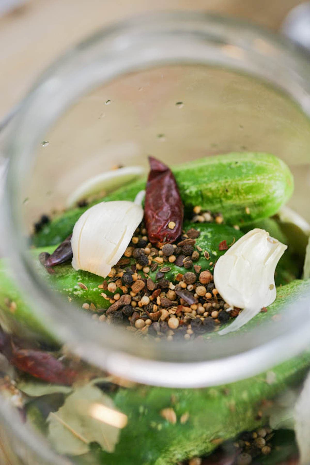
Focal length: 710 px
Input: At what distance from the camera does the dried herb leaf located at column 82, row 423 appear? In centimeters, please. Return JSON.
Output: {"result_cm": 22.3}
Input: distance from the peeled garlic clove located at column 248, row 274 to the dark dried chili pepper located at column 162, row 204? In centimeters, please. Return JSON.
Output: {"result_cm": 4.5}
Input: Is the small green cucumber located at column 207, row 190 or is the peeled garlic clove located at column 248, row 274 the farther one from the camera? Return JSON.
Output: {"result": "small green cucumber"}
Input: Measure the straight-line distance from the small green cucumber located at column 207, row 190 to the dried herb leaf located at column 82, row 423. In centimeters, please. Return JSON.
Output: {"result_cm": 10.2}
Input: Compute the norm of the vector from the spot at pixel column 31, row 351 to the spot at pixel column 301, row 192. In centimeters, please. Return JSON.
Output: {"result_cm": 13.0}
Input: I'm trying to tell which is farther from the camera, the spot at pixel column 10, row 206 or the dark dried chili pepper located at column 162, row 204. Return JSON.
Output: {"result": "dark dried chili pepper located at column 162, row 204"}
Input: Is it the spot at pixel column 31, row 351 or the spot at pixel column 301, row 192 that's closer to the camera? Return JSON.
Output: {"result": "spot at pixel column 31, row 351"}
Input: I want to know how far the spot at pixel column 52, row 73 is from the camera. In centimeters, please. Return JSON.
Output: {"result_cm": 23.6}
